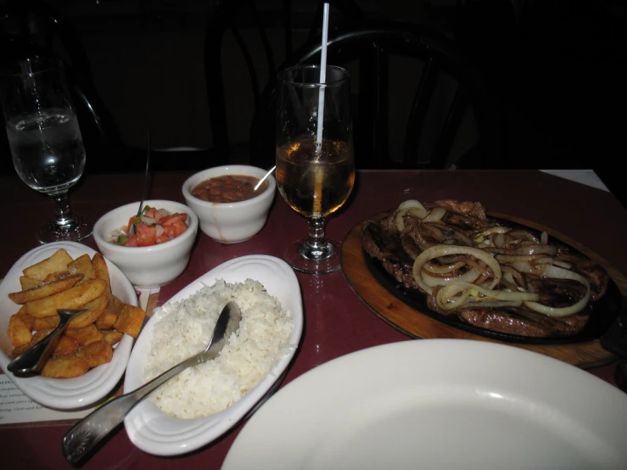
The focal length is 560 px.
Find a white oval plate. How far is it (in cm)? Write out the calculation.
Position in the image: (217, 424)
Endpoints: (146, 451), (285, 263)
Size in pixels = √((285 - 146)² + (451 - 263)²) = 234 px
Physical size ≈ 16.3 cm
Distance = focal length · physical size / size in pixels = 560 · 16.3 / 234 = 39.0 cm
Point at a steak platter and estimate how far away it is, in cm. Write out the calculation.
Position in the image: (486, 268)
Endpoints: (362, 226), (593, 310)
Size in pixels = √((593 - 362)² + (310 - 226)²) = 246 px
Physical size ≈ 23.5 cm
Distance = focal length · physical size / size in pixels = 560 · 23.5 / 246 = 53.5 cm
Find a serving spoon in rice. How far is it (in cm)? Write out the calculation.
Position in the image: (127, 401)
Endpoints: (63, 454), (241, 315)
Size in pixels = √((241 - 63)² + (454 - 315)²) = 226 px
Physical size ≈ 15.2 cm
Distance = focal length · physical size / size in pixels = 560 · 15.2 / 226 = 37.7 cm
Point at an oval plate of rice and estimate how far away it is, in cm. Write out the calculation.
Position in the image: (222, 375)
Endpoints: (139, 448), (287, 265)
Size in pixels = √((287 - 139)² + (448 - 265)²) = 235 px
Physical size ≈ 18.6 cm
Distance = focal length · physical size / size in pixels = 560 · 18.6 / 235 = 44.3 cm
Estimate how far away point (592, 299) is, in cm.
50.8
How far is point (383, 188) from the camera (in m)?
0.756
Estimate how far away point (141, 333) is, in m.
0.453
